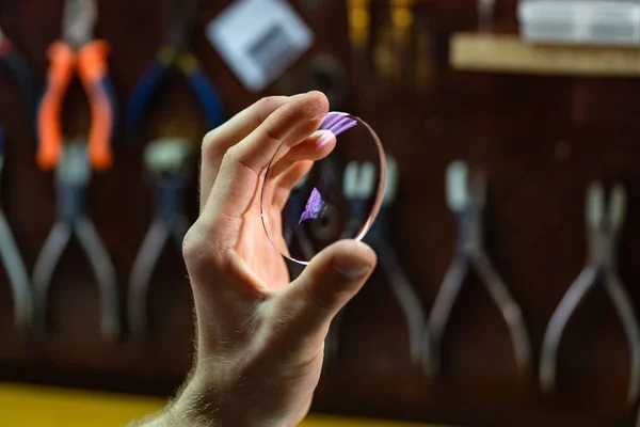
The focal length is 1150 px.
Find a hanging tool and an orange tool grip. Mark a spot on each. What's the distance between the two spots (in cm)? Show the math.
Hanging tool: at (475, 257), depth ≈ 76.0 cm
Orange tool grip: at (97, 103), depth ≈ 79.3 cm
Gap in the image plane ≈ 27.8 cm
Depth gap = 79.3 - 76.0 = 3.3 cm
Distance = √(gap in the image plane² + depth gap²) = √(27.8² + 3.3²) = 28.0 cm
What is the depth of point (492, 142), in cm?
77.4
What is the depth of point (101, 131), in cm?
80.0
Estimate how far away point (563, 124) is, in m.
0.76
